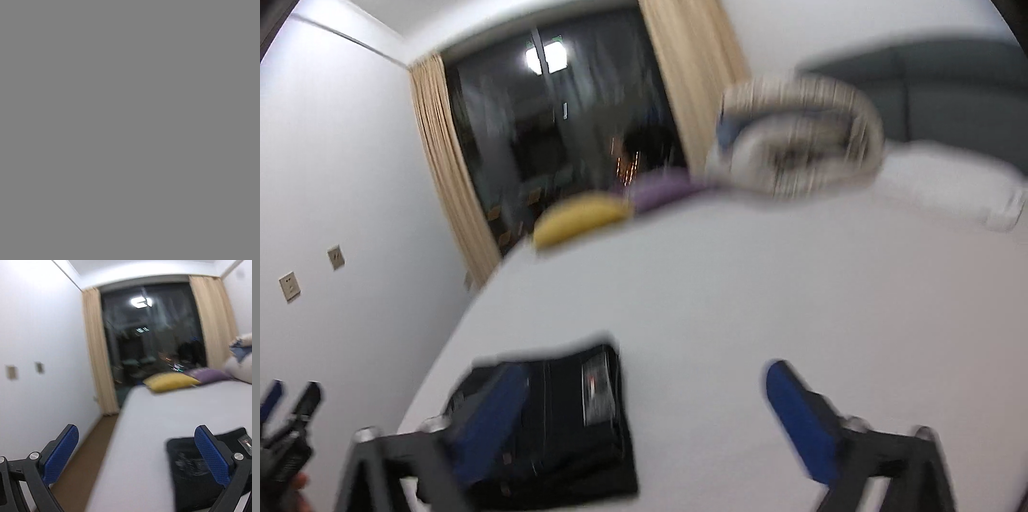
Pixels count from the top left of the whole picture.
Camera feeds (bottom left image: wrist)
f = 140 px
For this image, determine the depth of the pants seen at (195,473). 0.26 meters
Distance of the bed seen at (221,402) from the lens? 0.71 meters
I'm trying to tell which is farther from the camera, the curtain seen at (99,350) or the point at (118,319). the point at (118,319)
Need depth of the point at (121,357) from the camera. 3.10 meters
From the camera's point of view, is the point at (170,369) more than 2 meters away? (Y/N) Y
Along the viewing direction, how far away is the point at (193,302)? 2.55 meters
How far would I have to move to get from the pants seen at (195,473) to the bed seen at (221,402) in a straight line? 0.61 meters
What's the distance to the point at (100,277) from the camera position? 2.39 meters
